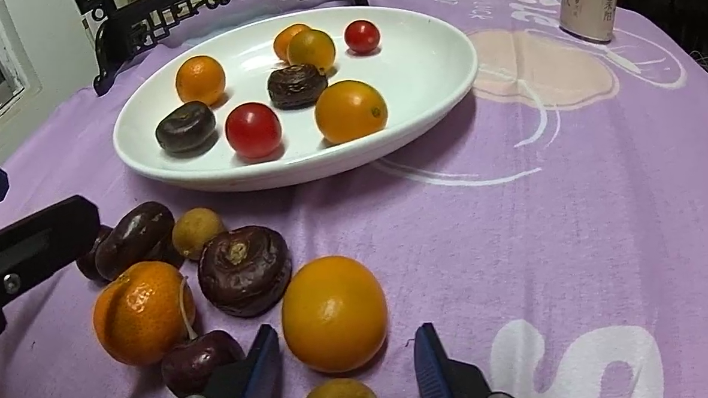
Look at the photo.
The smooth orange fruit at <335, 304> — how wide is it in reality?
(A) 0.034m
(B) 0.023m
A

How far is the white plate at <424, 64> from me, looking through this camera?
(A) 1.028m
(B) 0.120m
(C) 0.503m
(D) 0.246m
D

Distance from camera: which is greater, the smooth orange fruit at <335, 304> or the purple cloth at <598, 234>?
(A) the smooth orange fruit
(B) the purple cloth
B

